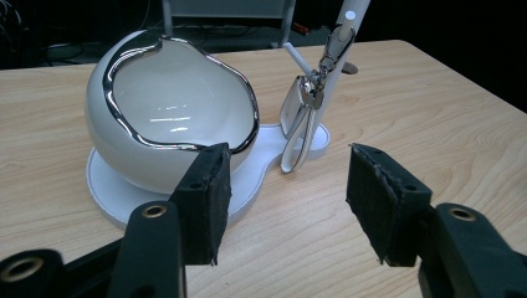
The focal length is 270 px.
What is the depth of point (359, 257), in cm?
23.9
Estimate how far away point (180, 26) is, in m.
1.958
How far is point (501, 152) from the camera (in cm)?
38.2
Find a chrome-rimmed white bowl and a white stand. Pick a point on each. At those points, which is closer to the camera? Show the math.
Chrome-rimmed white bowl: at (170, 101), depth ~ 26.1 cm
White stand: at (117, 195), depth ~ 23.1 cm
Depths: 23.1 < 26.1
Closer: white stand
